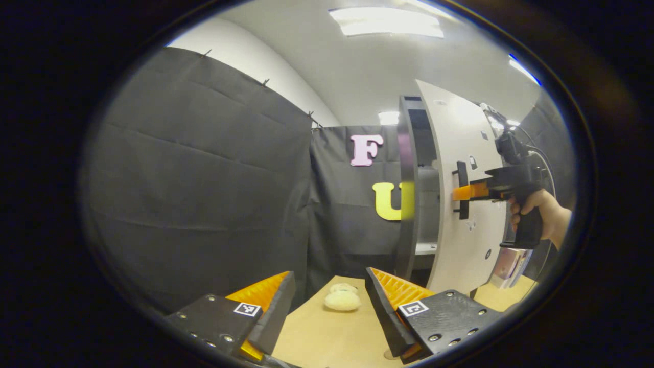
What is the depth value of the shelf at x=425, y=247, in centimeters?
It's 45.1 cm away.
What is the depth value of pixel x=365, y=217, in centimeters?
It's 107.7 cm away.
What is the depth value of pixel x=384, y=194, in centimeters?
It's 111.6 cm away.
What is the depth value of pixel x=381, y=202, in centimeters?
It's 109.6 cm away.
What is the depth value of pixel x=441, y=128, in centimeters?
It's 34.2 cm away.
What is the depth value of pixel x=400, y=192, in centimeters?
It's 110.0 cm away.
